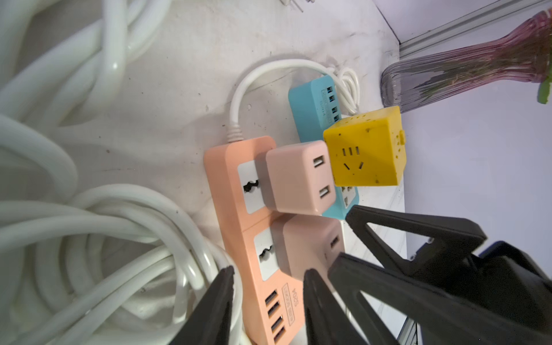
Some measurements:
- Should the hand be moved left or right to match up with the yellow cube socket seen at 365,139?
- right
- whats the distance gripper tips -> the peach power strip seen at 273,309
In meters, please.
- 0.079 m
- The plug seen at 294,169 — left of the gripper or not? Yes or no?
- no
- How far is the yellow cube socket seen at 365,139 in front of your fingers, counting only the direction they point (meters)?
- 0.106 m
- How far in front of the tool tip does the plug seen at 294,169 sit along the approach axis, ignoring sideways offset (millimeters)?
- 47 mm
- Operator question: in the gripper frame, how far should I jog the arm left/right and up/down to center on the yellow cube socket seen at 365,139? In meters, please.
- right 0.085 m, then up 0.032 m
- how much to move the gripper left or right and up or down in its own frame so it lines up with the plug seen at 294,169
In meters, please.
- right 0.014 m, then up 0.033 m
